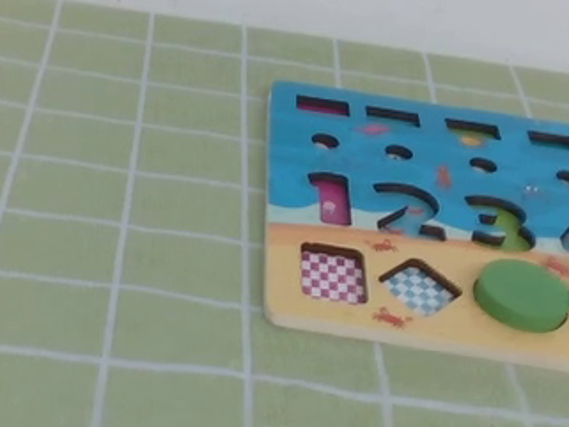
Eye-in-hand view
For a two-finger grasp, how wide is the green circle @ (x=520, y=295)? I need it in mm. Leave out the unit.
34
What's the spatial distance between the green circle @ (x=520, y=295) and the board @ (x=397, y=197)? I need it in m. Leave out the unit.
0.075
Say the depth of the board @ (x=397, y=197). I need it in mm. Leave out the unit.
448
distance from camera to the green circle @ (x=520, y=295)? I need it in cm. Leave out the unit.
39.7
